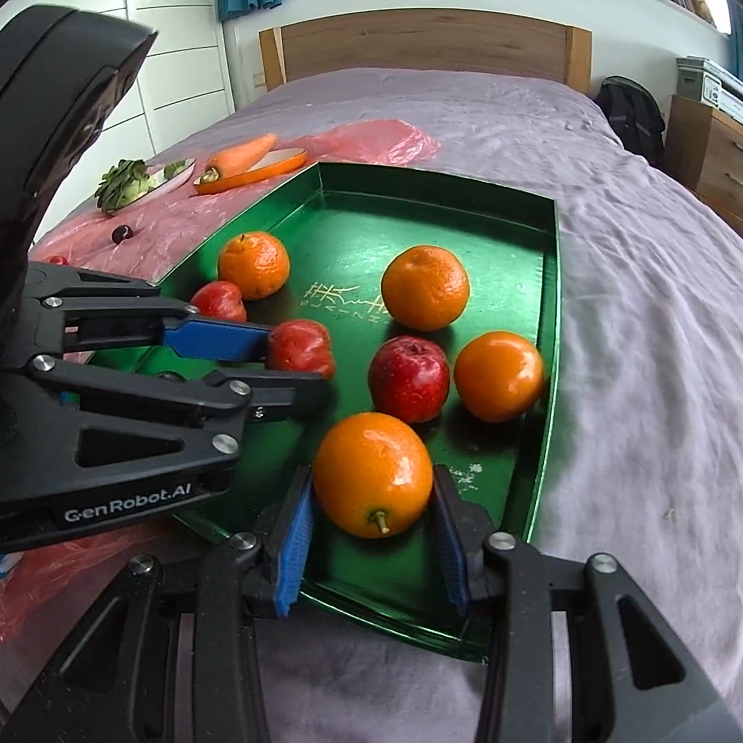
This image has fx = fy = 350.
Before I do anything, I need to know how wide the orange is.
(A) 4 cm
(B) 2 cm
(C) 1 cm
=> (A)
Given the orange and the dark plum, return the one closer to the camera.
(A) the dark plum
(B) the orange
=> (B)
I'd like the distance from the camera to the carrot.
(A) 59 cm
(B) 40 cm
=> (B)
